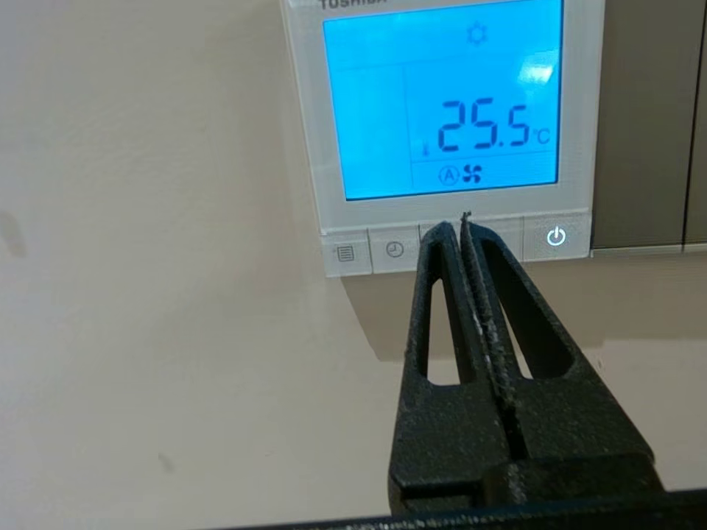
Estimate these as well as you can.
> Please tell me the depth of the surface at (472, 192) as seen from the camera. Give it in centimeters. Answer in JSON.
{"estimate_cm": 14}
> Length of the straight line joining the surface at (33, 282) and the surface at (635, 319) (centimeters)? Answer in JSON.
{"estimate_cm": 21}
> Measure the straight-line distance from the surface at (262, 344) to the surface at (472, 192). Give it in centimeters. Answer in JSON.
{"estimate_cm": 9}
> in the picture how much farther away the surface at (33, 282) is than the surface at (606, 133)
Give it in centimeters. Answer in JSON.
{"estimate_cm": 5}
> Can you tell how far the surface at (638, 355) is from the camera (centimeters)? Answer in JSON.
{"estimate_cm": 16}
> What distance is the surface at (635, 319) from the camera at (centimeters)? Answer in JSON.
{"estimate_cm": 16}
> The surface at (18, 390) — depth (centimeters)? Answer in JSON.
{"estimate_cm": 19}
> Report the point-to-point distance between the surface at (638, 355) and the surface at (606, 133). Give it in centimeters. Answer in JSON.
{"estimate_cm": 9}
